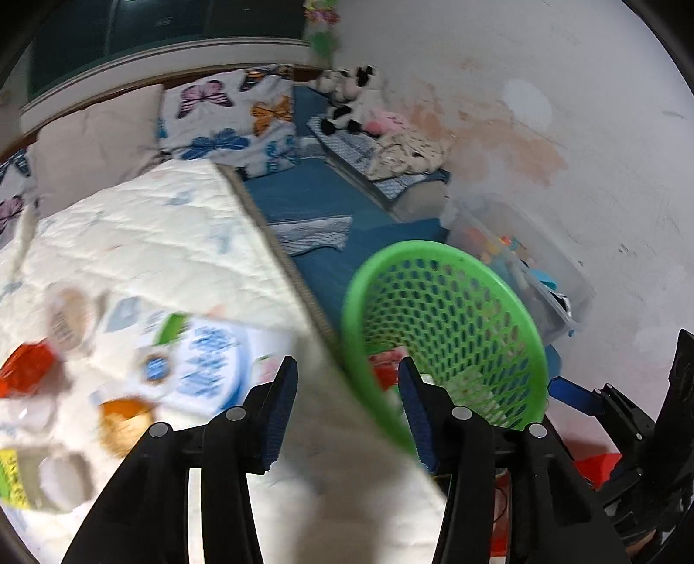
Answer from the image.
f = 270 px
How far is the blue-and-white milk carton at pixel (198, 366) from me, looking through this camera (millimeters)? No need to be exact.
139 mm from the camera.
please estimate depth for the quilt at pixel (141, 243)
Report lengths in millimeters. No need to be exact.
The depth is 247 mm.
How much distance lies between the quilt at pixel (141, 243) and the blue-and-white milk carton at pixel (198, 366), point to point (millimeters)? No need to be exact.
Roughly 210 mm in a straight line.
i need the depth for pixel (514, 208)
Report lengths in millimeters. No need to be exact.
It's roughly 730 mm from the lens.
